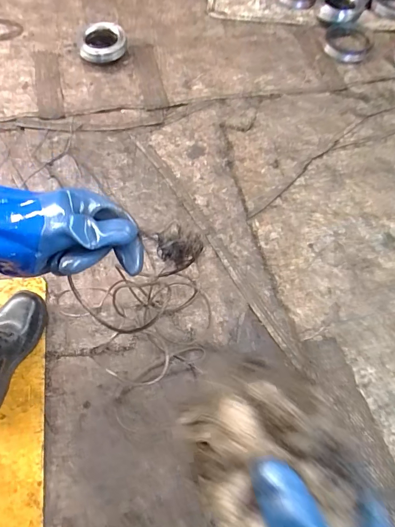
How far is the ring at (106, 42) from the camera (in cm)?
119.0
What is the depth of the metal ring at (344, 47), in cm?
120.9
